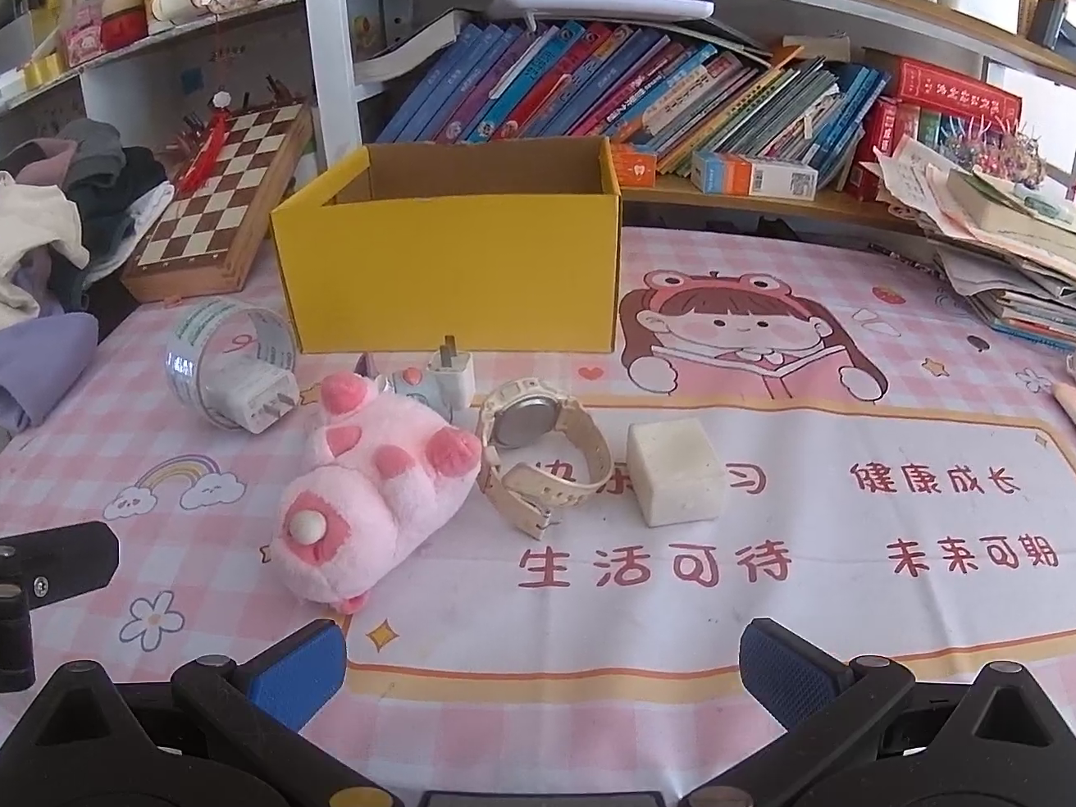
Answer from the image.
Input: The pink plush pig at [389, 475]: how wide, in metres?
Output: 0.066 m.
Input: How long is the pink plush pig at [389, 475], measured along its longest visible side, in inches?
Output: 3.9 in.
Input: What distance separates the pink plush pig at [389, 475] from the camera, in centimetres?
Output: 25.3 cm.
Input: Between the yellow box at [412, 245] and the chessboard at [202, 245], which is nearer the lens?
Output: The yellow box.
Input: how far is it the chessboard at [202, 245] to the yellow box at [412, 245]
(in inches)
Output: 11.9 in.
